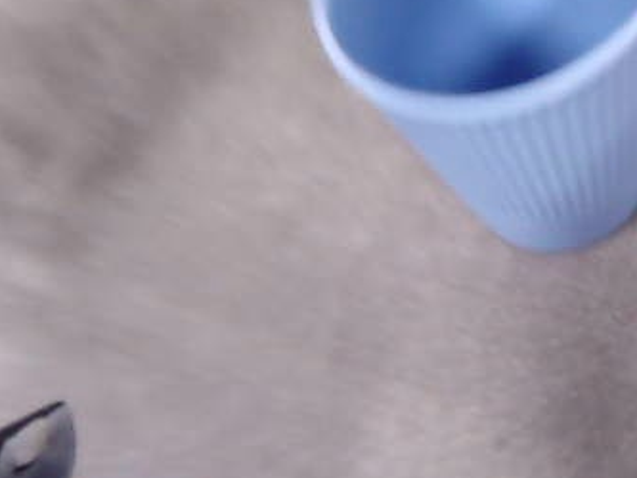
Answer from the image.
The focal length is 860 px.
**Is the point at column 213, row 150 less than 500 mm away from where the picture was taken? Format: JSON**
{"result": true}

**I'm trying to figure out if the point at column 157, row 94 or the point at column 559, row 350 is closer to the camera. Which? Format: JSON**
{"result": "point at column 559, row 350"}

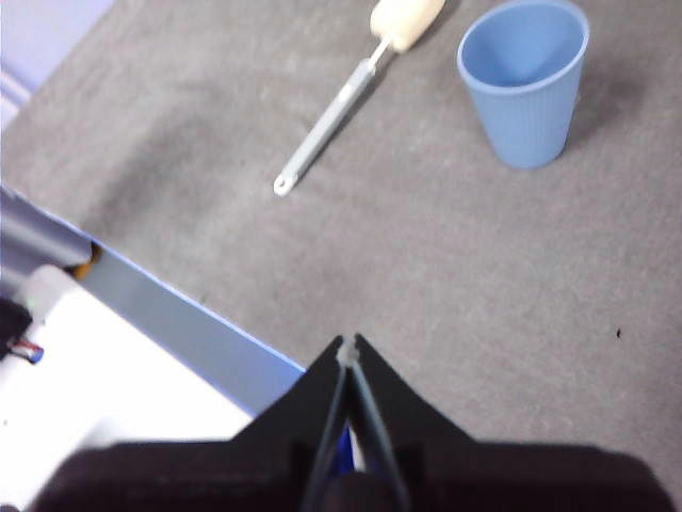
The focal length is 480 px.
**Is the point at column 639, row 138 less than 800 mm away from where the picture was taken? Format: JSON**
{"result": true}

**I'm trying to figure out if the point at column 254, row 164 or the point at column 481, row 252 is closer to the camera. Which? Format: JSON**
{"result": "point at column 481, row 252"}

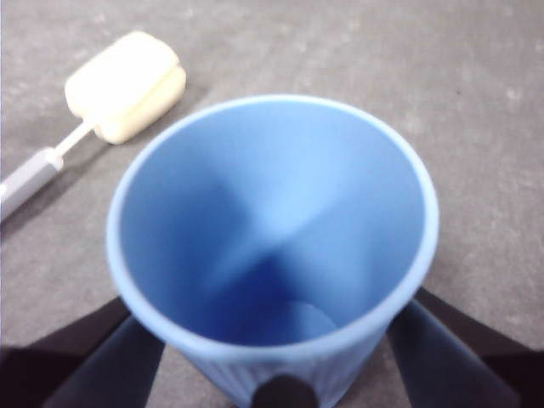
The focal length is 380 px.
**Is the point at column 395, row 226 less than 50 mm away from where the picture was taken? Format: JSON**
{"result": false}

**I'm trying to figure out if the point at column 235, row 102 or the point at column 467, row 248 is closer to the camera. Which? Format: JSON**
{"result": "point at column 235, row 102"}

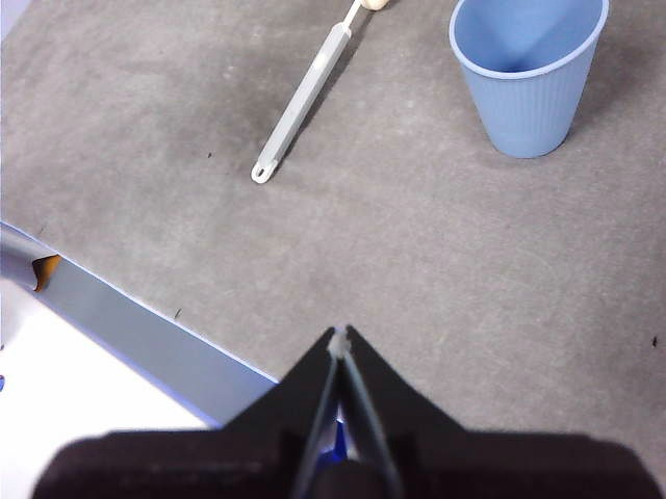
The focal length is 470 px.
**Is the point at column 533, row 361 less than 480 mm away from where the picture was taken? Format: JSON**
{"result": true}

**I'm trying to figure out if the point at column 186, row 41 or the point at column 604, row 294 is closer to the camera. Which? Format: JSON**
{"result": "point at column 604, row 294"}

